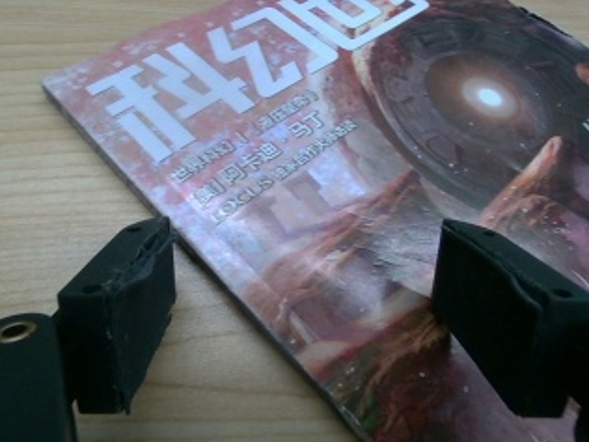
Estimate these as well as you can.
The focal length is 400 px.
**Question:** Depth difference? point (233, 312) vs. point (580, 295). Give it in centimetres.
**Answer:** Point (233, 312) sits deeper in the scene than point (580, 295), by 4.1 centimetres.

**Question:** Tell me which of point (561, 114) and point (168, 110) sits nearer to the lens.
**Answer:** Comparing point (561, 114) with point (168, 110), the nearer to the camera is point (168, 110).

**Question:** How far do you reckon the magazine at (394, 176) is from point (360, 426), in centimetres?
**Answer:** The real-world distance between the magazine at (394, 176) and point (360, 426) is approximately 7.5 centimetres.

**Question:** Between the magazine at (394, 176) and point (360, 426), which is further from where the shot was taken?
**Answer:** Depth comparison of point (360, 426) and the magazine at (394, 176): the farther is the magazine at (394, 176).

